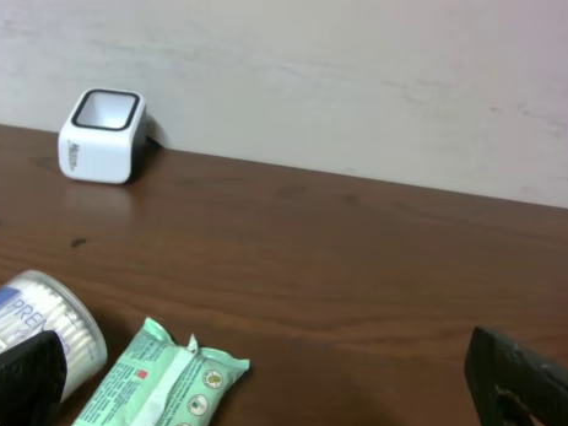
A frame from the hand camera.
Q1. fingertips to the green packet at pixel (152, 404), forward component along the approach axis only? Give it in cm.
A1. Approximately 9.2 cm.

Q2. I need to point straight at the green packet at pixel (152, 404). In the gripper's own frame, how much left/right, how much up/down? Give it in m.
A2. Left: 0.062 m, down: 0.121 m.

